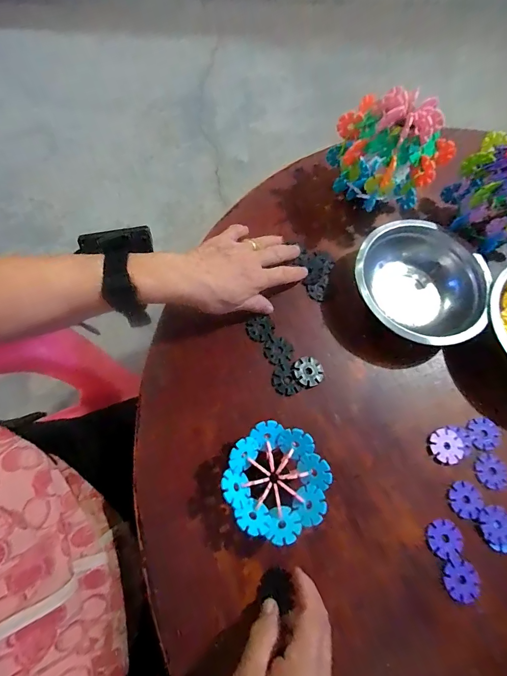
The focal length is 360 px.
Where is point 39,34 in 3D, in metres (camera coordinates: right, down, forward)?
(-0.770, -1.091, 1.147)

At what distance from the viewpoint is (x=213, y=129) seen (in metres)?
1.216

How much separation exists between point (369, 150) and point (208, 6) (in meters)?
1.676

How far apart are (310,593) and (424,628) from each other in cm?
12.1

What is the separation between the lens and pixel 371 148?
14.58 inches

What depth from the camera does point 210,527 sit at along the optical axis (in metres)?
0.338

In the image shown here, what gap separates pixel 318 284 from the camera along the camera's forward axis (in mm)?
416

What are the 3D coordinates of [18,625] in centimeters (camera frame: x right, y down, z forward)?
(-13.6, 16.4, 21.2)

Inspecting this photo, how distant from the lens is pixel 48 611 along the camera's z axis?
222 mm

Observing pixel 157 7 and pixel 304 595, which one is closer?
pixel 304 595

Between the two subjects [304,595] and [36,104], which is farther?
[36,104]

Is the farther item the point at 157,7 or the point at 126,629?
the point at 157,7

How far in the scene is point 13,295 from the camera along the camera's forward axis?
0.272 meters

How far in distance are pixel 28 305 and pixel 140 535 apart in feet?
0.738

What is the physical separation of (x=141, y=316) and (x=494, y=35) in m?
1.720

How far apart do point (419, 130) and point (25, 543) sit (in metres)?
0.470

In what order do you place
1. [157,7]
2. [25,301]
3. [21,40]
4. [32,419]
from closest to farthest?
1. [25,301]
2. [32,419]
3. [21,40]
4. [157,7]

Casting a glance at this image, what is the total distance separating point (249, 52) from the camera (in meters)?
1.237

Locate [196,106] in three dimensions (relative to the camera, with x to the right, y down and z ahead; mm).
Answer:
(-211, -847, 1214)

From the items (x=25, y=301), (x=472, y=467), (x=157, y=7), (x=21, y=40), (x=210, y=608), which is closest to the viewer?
(x=25, y=301)

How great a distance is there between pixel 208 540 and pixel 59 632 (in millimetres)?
134

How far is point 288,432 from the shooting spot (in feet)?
1.097

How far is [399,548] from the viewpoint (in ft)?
1.164
